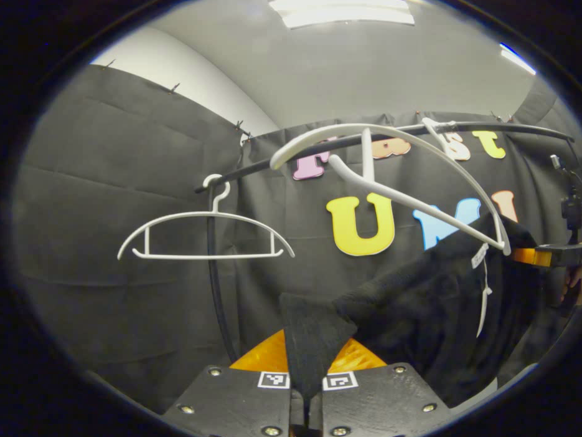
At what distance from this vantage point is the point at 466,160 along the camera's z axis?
0.658 m

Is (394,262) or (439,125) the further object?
(394,262)

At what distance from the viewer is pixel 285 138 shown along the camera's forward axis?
121.2 centimetres

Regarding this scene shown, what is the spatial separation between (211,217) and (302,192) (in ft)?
2.241

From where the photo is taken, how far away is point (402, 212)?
776mm

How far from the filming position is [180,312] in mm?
680

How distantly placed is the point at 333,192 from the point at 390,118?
66.3 centimetres

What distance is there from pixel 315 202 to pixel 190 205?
0.614m

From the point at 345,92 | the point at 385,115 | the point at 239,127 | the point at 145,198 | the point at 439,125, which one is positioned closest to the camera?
the point at 439,125

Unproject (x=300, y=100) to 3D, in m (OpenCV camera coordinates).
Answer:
(0.096, -1.722, 2.152)

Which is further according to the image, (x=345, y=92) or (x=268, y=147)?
(x=345, y=92)

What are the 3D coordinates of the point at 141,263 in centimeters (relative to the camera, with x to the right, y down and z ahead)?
(-58.9, 19.2, 60.0)

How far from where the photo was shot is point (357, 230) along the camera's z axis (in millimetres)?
855

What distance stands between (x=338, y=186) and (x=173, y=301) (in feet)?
3.224

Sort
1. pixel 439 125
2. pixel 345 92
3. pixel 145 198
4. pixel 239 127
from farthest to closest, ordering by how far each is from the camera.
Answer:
1. pixel 345 92
2. pixel 239 127
3. pixel 145 198
4. pixel 439 125

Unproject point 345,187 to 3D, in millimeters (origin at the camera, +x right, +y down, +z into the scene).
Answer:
(269, -176, 946)

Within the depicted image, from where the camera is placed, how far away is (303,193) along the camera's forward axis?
41.09 inches

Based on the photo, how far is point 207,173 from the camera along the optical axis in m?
1.000

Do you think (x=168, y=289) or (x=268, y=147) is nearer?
(x=168, y=289)

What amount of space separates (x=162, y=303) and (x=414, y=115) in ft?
5.545

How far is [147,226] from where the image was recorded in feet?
1.100

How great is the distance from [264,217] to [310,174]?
1.207ft

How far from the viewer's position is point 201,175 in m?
0.960
